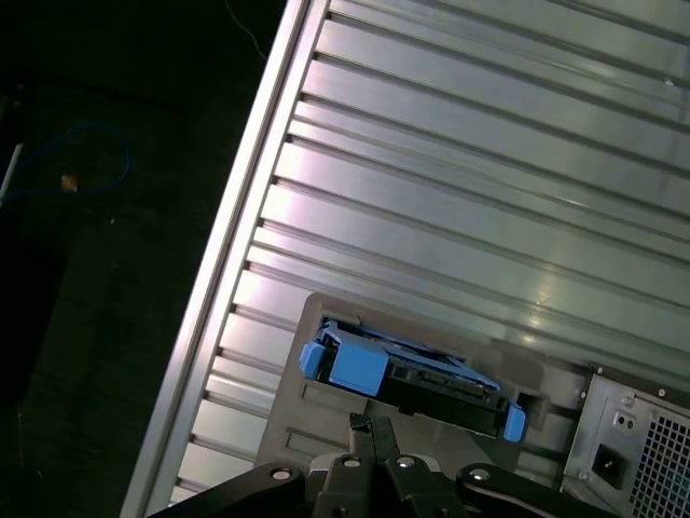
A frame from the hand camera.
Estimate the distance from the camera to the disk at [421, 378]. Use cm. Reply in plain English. It's roughly 22 cm from the lens.
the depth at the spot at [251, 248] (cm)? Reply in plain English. It's 38 cm away.
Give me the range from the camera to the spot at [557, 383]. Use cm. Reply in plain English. The camera is 38 cm from the spot at [557, 383].
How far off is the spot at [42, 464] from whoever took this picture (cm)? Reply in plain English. About 117 cm from the camera.
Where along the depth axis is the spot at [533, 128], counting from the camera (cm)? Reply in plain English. Somewhere near 38 cm.
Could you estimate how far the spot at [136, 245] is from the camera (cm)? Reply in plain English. Somewhere near 120 cm.
